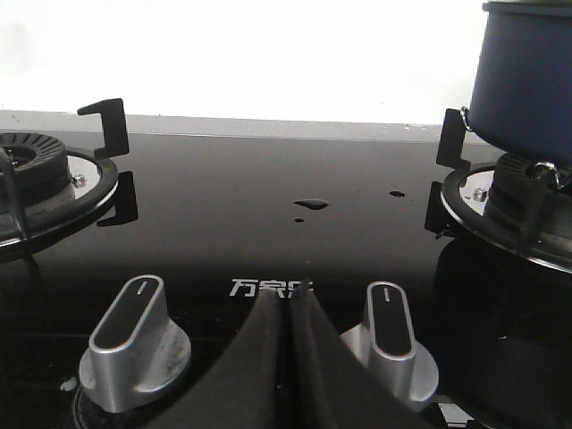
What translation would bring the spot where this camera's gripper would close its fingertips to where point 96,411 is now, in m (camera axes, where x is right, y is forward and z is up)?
(-0.070, 0.048, -0.046)

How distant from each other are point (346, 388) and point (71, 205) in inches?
11.41

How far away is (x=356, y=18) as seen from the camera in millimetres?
515

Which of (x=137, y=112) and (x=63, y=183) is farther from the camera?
(x=137, y=112)

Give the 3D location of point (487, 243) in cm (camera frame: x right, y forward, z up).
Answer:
(13.1, 29.0, -3.1)

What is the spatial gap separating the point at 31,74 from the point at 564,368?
2.022 ft

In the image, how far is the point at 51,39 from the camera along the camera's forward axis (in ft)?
1.766

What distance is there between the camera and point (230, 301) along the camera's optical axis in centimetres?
23.5

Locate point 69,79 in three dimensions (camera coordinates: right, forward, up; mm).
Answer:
(-273, 559, 147)

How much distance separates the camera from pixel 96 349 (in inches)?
5.84

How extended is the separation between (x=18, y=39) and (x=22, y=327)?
45.6 centimetres

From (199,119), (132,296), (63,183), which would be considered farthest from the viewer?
(199,119)

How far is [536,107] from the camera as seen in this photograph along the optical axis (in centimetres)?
25.1

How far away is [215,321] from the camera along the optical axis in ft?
0.726

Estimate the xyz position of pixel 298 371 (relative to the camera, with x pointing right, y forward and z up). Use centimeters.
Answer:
(0.2, 8.8, -3.5)

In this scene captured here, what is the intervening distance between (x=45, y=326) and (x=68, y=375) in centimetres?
3.9

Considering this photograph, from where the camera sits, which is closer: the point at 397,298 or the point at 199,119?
the point at 397,298

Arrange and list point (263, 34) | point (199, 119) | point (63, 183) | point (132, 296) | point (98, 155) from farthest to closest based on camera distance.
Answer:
point (199, 119), point (263, 34), point (98, 155), point (63, 183), point (132, 296)

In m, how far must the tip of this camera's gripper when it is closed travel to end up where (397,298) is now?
0.075

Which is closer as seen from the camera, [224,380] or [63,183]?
[224,380]

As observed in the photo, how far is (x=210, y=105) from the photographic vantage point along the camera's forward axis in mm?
568

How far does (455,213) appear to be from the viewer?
12.47 inches

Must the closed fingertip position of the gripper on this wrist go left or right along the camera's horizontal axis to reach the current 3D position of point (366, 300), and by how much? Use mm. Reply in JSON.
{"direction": "right", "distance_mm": 32}

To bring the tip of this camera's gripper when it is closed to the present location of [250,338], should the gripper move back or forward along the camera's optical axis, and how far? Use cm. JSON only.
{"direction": "back", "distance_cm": 3.0}

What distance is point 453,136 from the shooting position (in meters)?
0.372

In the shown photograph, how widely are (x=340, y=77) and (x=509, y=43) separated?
298mm

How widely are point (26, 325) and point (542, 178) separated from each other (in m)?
0.282
